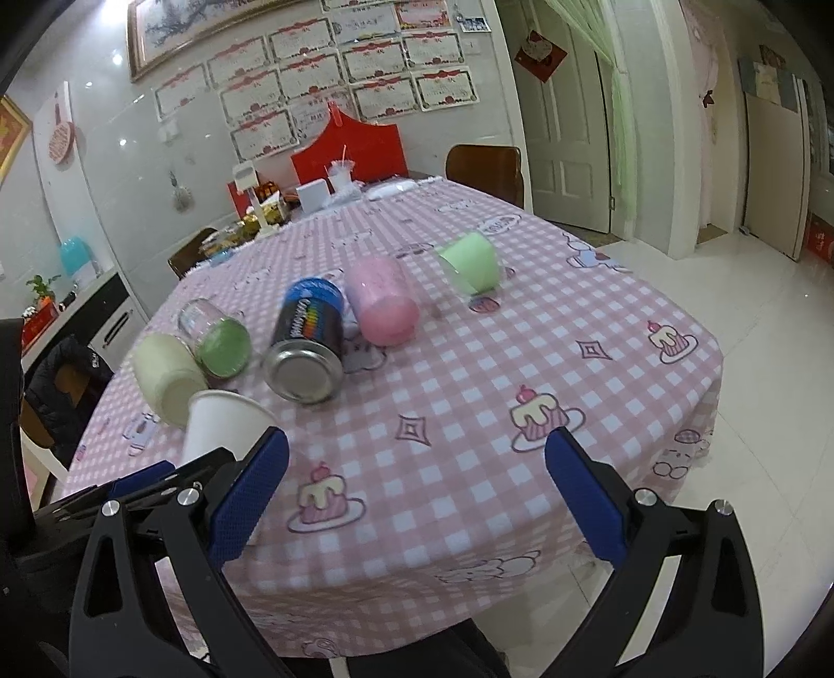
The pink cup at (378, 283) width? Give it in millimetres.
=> My estimate is 55 millimetres.
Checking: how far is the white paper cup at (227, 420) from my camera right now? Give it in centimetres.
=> It's 17.0 centimetres away.
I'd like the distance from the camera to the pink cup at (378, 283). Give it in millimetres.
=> About 276 millimetres from the camera.
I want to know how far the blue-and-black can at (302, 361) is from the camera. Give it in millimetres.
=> I'd estimate 223 millimetres.
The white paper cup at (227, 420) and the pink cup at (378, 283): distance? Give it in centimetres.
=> My estimate is 16.7 centimetres.
